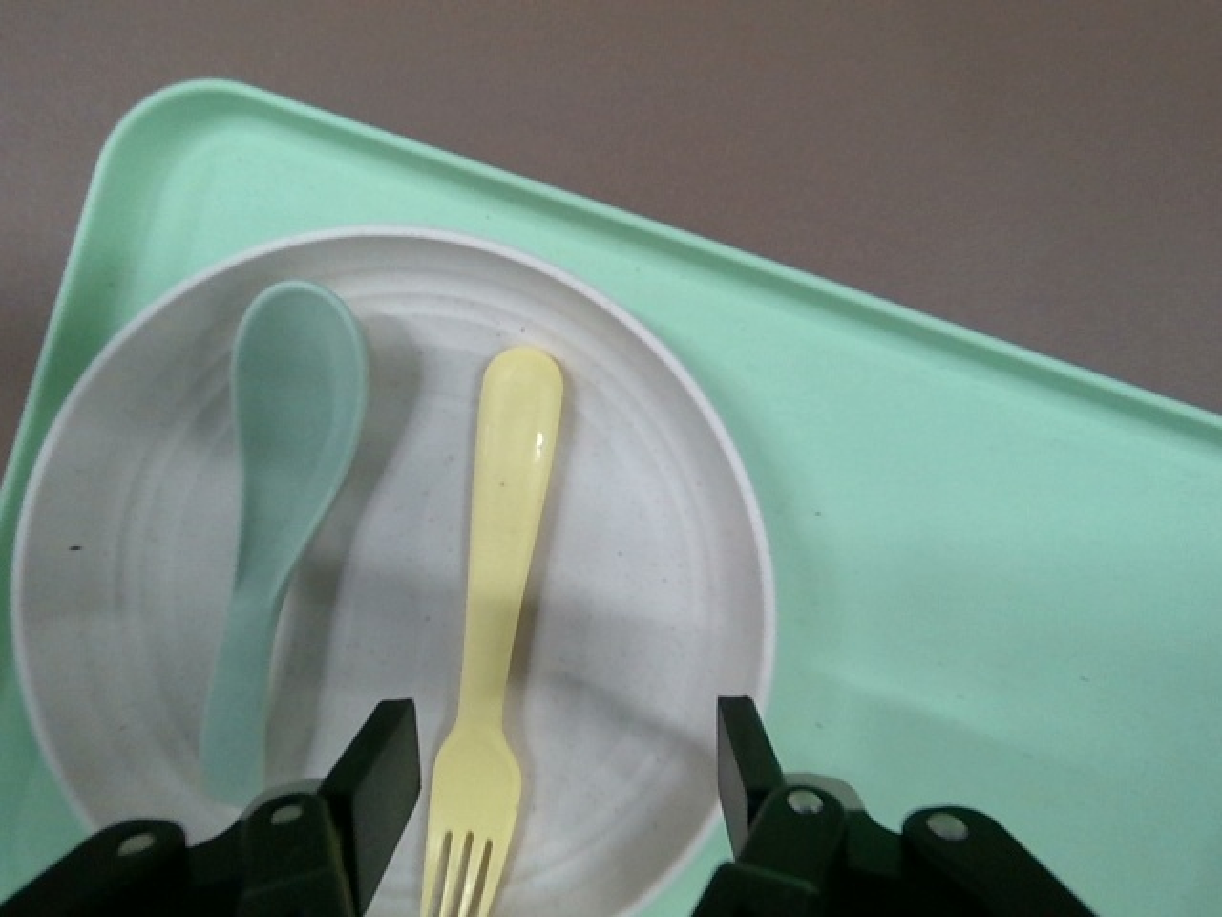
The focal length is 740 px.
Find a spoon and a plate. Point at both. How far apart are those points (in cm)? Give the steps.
Spoon: pixel (298, 367), depth: about 19.2 cm
Plate: pixel (652, 606), depth: about 21.0 cm
Gap in the image plane: about 11.4 cm
Depth gap = 21.0 - 19.2 = 1.8 cm
Distance = sqrt(gap in the image plane^2 + depth gap^2) = sqrt(11.4^2 + 1.8^2) = 11.5 cm
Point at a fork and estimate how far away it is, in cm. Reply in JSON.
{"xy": [478, 774], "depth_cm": 20.3}
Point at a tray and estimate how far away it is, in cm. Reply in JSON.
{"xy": [995, 516], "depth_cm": 20.4}
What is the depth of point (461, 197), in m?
0.209
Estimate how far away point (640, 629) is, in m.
0.211
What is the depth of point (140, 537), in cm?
20.6
